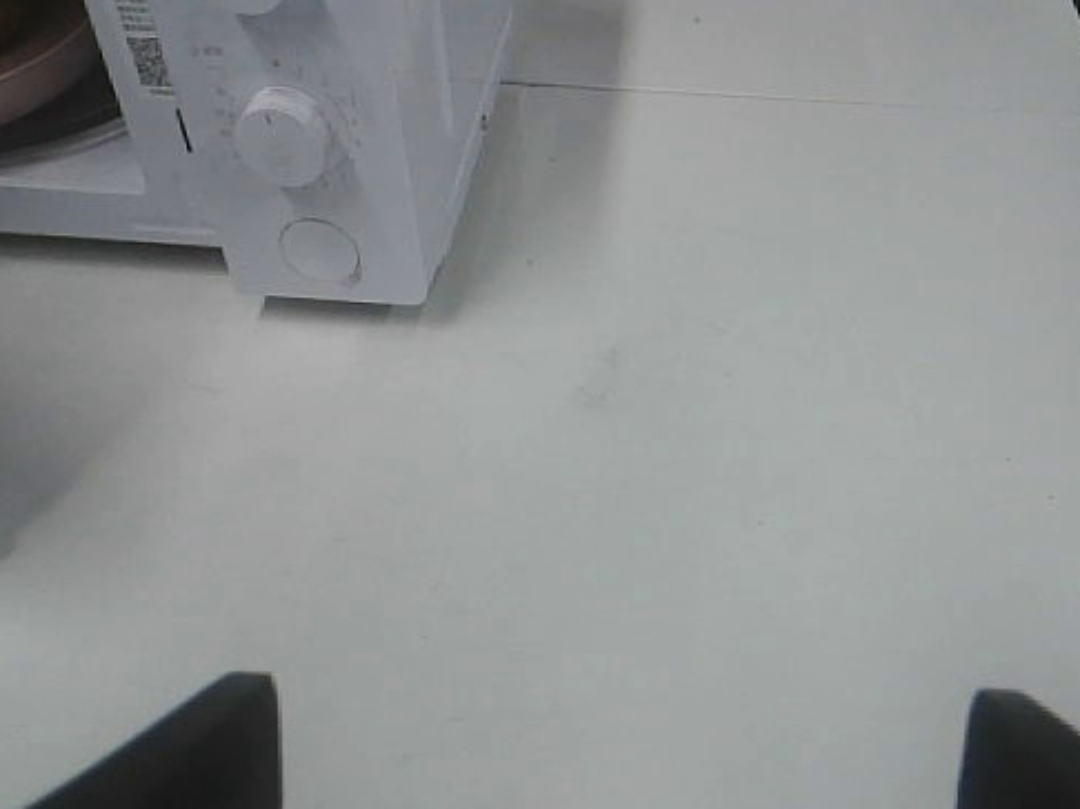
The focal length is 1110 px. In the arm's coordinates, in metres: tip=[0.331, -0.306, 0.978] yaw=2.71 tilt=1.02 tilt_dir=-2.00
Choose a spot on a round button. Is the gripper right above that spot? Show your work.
Round button: at (318, 250)
Going straight down, the gripper lands: below the image
Gap right in the image: about -0.138 m
Gap up in the image: about 0.342 m
Image right, in the arm's axes = (cos(yaw), sin(yaw)) = (cos(2.71), sin(2.71)) = (-0.908, 0.418)
Image up, in the arm's axes = (-sin(yaw), cos(yaw)) = (-0.418, -0.908)
Move = gap right * image right + gap up * image up = -0.138 * (-0.908, 0.418) + 0.342 * (-0.418, -0.908) = (-0.018, -0.368) m
New position = tip + move = (0.331, -0.306) + (-0.018, -0.368) = (0.313, -0.674) m
Length of the move = sqrt((-0.018)^2 + (-0.368)^2) = 0.368 m
Lined up (within 0.02 m)? 0.368 >= 0.02, so no
